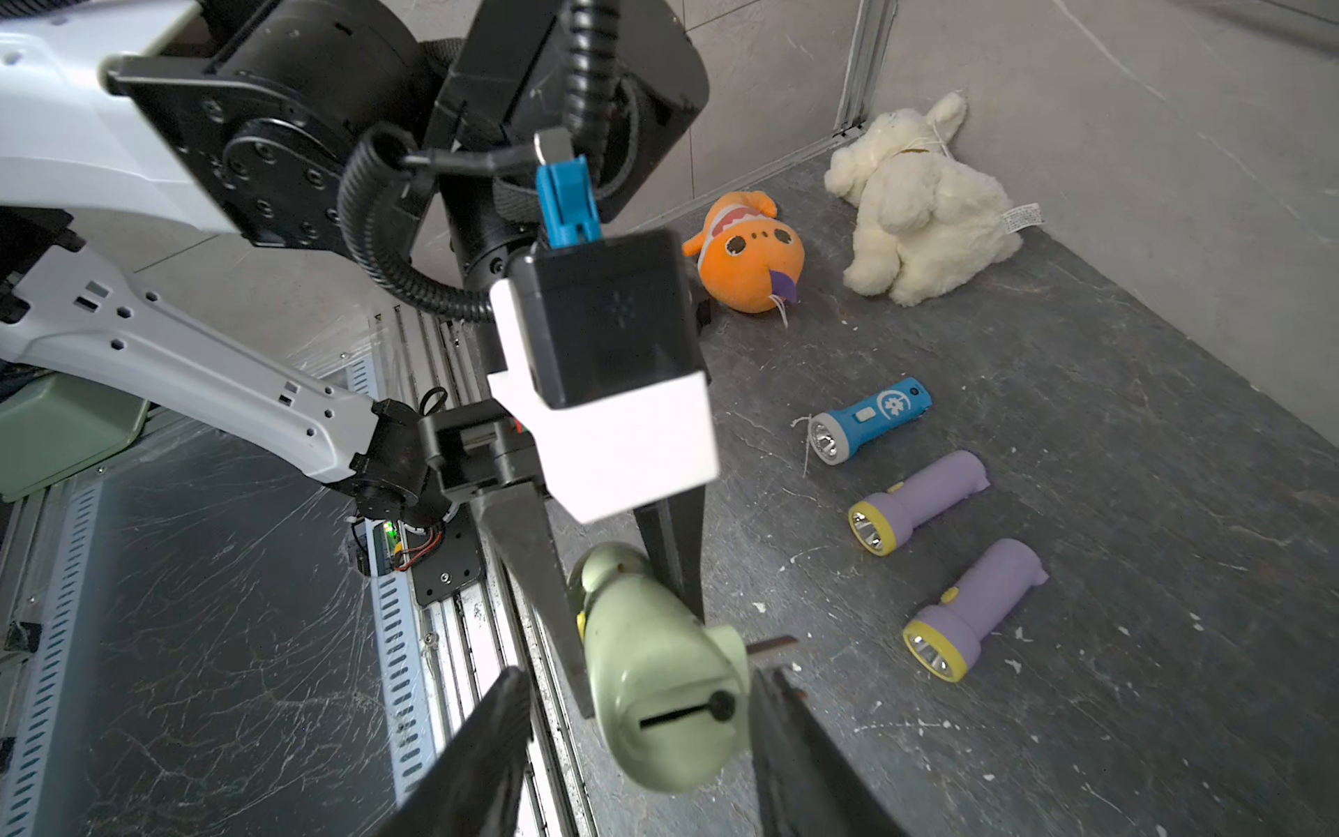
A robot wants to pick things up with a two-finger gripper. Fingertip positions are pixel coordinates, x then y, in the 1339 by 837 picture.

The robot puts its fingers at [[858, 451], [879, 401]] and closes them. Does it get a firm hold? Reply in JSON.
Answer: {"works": false, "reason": "too_narrow"}

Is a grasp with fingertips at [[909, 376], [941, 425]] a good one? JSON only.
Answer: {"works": false, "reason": "slips"}

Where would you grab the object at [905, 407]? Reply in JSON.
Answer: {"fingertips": [[852, 401], [886, 451]]}

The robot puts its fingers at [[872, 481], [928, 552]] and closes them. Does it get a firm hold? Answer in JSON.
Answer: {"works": true}

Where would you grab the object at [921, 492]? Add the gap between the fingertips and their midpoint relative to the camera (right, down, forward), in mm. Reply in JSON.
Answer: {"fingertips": [[893, 477], [937, 532]], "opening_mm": 57, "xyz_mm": [248, 73, 432]}

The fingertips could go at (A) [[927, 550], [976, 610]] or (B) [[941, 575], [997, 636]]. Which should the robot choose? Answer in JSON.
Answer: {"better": "B", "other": "finger_hits_object"}

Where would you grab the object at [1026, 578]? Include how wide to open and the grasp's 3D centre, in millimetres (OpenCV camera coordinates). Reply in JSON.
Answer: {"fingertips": [[937, 576], [1001, 638]], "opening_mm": 58, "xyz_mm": [268, 144, 387]}

